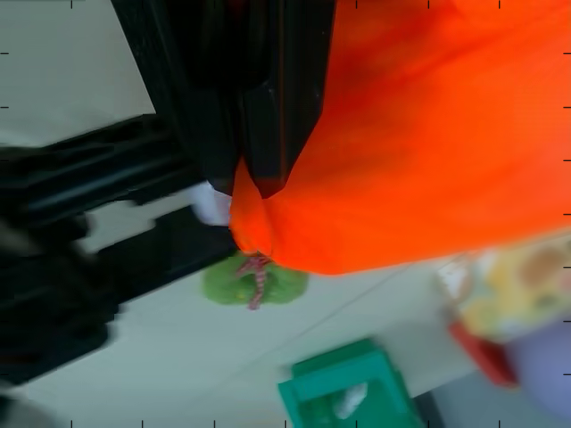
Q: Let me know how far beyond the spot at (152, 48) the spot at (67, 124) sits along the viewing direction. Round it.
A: 0.10 m
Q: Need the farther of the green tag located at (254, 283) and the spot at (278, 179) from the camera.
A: The green tag located at (254, 283)
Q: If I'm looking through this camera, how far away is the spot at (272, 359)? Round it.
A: 0.39 m
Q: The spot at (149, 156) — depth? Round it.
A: 0.09 m
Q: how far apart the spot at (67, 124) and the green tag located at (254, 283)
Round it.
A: 0.15 m
